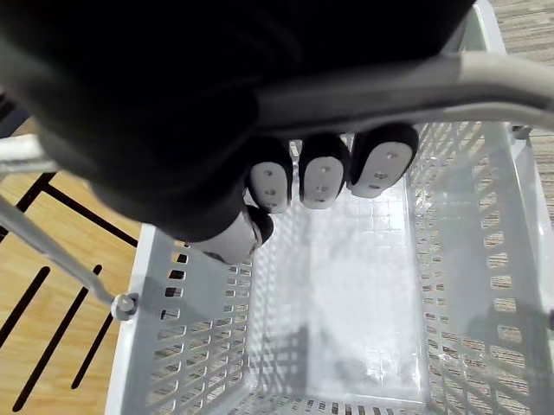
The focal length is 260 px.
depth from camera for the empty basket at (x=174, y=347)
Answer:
About 22.2 centimeters.
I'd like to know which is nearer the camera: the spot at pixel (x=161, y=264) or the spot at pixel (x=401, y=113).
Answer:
The spot at pixel (x=401, y=113).
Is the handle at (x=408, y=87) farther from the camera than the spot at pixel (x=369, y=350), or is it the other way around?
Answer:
The spot at pixel (x=369, y=350).
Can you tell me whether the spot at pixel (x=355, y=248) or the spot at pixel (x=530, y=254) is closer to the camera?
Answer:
The spot at pixel (x=530, y=254).
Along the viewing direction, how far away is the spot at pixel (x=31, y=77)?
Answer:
About 4.1 centimeters.
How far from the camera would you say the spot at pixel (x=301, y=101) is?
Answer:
About 6.1 centimeters.
